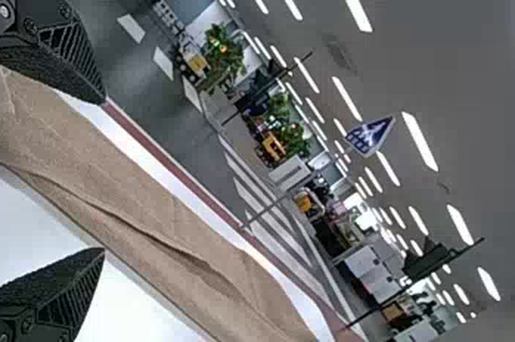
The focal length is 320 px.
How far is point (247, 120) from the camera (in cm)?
904.9
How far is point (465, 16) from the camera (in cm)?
252.8
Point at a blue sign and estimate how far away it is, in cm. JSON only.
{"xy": [366, 136], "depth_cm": 329.9}
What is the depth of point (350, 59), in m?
5.279
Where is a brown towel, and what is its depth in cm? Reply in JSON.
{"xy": [37, 137], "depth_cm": 31.2}
